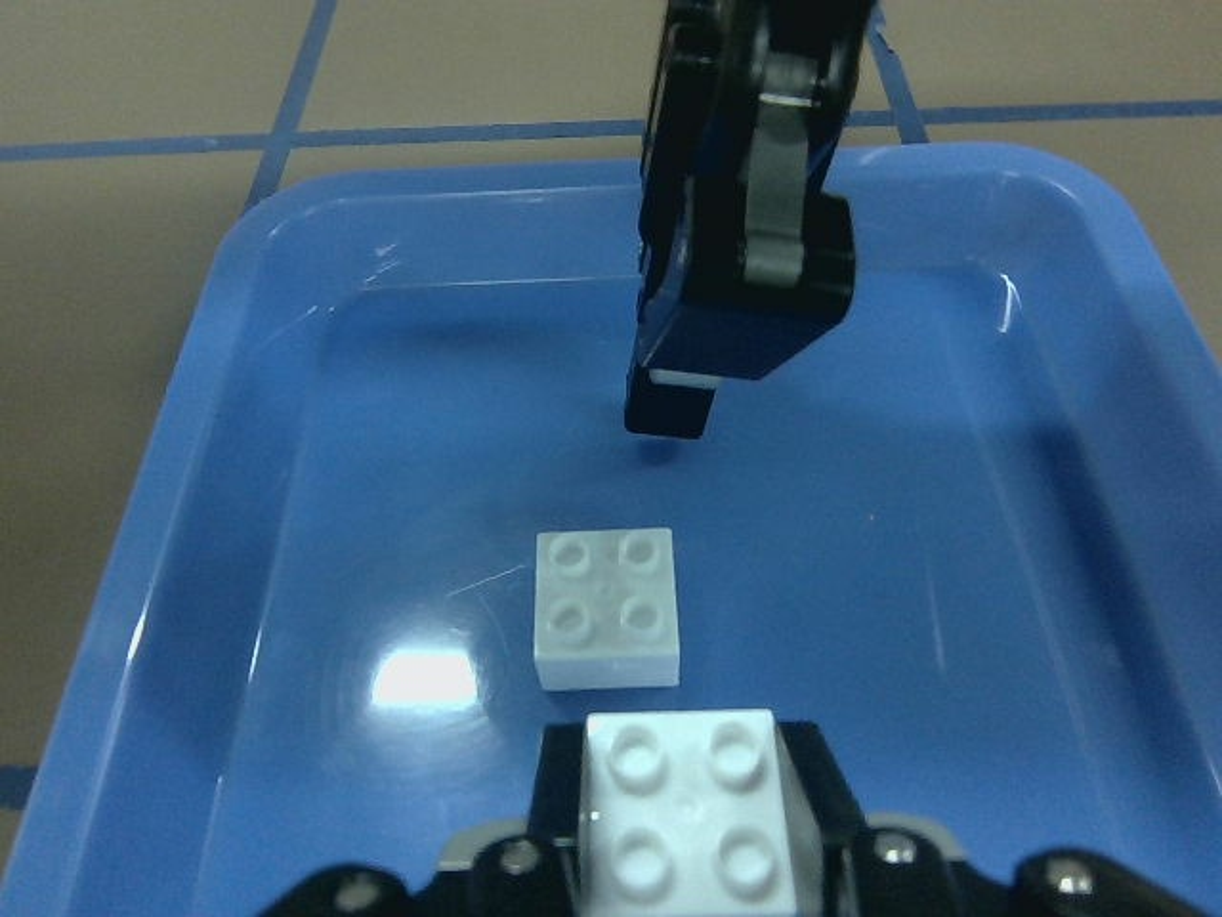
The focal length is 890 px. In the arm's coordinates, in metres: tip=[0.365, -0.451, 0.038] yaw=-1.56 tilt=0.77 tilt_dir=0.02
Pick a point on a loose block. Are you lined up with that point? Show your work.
Loose block: at (606, 606)
Where the gripper would land if lowered vertically: (680, 778)
Error right in the image ≈ -0.014 m
Error up in the image ≈ 0.043 m
Image right, in the arm's axes = (cos(yaw), sin(yaw)) = (cos(-1.56), sin(-1.56)) = (0.011, -1.000)
Image up, in the arm's axes = (-sin(yaw), cos(yaw)) = (1.000, 0.011)
Move = error right × image right + error up × image up = -0.014 × (0.011, -1.000) + 0.043 × (1.000, 0.011) = (0.043, 0.014) m
Goal = tip + move = (0.365, -0.451) + (0.043, 0.014) = (0.408, -0.437) m
Length of the move = √(0.043² + 0.014²) = 0.045 m
Lined up (within 0.02 m)? 0.045 ≥ 0.02, so no
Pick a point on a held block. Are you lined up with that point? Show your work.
Held block: at (682, 782)
Where the gripper would land if lowered vertically: (680, 778)
Error right in the image ≈ 0.000 m
Error up in the image ≈ -0.007 m
Image right, in the arm's axes = (cos(yaw), sin(yaw)) = (cos(-1.56), sin(-1.56)) = (0.011, -1.000)
Image up, in the arm's axes = (-sin(yaw), cos(yaw)) = (1.000, 0.011)
Move = error right × image right + error up × image up = 0.000 × (0.011, -1.000) + (-0.007) × (1.000, 0.011) = (-0.007, 0.000) m
Goal = tip + move = (0.365, -0.451) + (-0.007, 0.000) = (0.358, -0.451) m
Length of the move = √((-0.007)² + 0.000²) = 0.007 m
Lined up (within 0.02 m)? 0.007 < 0.02, so yes
